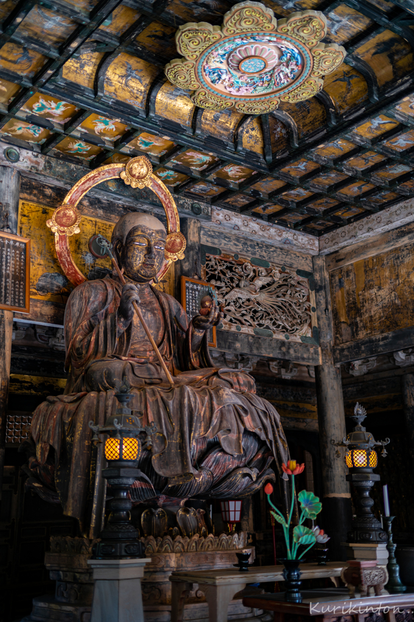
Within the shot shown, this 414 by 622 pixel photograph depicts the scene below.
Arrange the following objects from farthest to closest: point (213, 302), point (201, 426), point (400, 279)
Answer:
point (400, 279), point (213, 302), point (201, 426)

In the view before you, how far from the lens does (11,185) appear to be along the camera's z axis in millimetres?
5422

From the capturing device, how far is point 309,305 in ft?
23.4

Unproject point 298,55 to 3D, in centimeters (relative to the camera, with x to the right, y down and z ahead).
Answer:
(69, -193, 450)

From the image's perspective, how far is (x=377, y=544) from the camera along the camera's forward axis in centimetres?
411

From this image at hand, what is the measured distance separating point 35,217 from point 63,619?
342 centimetres

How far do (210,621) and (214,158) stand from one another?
4.16 metres

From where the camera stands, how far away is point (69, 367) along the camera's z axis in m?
5.16

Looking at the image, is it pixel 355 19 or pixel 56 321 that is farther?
pixel 56 321

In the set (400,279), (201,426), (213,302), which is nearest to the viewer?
(201,426)

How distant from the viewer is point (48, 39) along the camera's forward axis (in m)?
4.41

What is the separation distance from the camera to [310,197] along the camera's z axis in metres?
6.68

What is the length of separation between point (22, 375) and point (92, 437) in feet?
11.6

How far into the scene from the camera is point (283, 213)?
23.0 feet

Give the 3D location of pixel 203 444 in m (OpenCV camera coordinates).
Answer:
(-0.02, 0.97, 4.31)

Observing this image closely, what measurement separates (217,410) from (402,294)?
308cm

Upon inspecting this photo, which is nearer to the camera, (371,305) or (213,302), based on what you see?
(213,302)

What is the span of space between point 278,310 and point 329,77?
8.77ft

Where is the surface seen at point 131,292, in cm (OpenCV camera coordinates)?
(-61, -15, 481)

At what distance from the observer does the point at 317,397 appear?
7.04 meters

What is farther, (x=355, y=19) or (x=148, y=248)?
(x=148, y=248)

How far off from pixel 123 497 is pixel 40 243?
9.81ft

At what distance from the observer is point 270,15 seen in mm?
4051
